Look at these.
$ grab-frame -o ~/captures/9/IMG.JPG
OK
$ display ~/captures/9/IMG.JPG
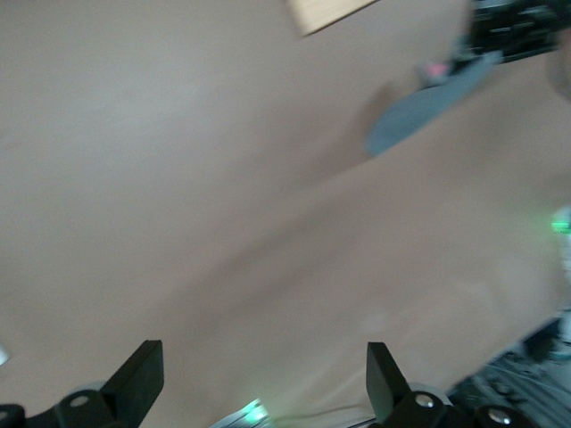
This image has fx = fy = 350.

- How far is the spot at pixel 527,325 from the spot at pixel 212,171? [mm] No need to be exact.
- 866 mm
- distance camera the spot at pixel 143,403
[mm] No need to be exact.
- 130 mm
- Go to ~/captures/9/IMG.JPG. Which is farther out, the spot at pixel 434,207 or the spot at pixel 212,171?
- the spot at pixel 434,207
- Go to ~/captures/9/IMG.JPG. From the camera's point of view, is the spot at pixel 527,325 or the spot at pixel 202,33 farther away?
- the spot at pixel 527,325
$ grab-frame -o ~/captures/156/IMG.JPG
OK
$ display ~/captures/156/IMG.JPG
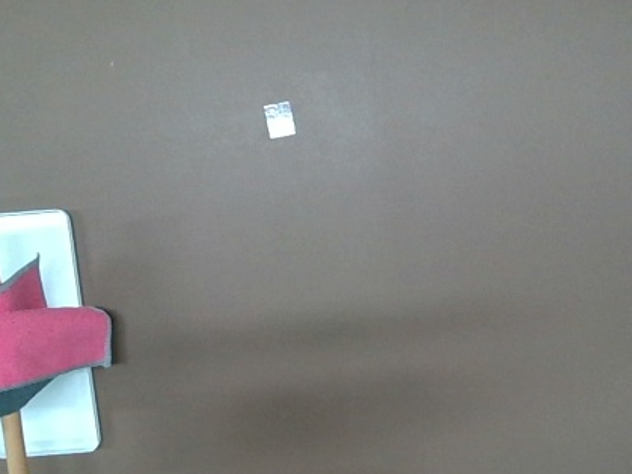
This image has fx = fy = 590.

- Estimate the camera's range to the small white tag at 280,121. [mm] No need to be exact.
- 553 mm
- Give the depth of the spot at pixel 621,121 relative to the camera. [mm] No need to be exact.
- 552 mm
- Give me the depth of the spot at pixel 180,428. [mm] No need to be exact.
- 572 mm
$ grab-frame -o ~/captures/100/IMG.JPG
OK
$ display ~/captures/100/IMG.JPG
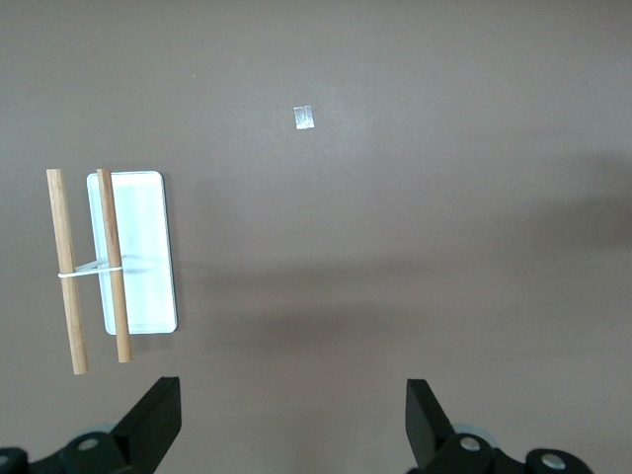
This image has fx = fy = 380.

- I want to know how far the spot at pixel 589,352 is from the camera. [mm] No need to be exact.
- 588 mm
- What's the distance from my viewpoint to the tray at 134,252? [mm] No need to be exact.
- 562 mm
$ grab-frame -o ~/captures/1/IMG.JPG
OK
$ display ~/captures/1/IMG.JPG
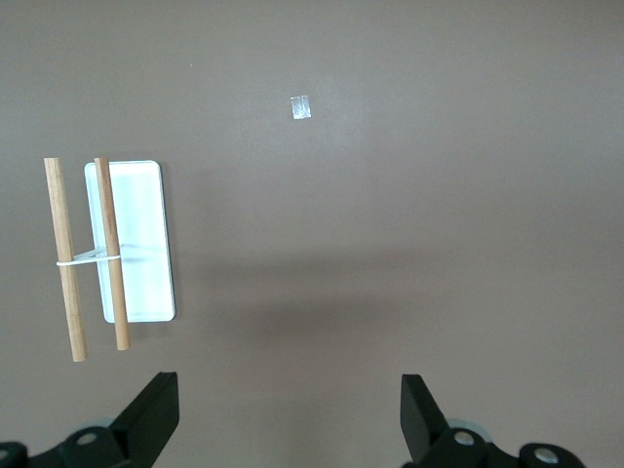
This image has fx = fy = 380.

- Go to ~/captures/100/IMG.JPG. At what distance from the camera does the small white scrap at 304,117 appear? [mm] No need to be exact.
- 535 mm
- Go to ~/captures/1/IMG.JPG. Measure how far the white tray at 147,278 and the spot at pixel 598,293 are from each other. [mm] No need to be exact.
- 688 mm
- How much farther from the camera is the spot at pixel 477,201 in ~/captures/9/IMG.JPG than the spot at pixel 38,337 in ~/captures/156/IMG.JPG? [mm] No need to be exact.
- 282 mm
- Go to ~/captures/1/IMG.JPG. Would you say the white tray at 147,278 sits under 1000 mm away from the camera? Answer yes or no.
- yes
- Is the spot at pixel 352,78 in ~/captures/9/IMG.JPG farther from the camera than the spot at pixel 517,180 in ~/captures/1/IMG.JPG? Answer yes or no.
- yes
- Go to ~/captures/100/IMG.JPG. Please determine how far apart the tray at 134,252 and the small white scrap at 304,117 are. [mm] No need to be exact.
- 317 mm
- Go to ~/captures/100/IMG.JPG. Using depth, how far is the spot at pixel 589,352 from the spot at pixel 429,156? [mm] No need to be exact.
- 395 mm
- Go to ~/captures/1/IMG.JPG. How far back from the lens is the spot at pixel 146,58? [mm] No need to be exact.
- 518 mm
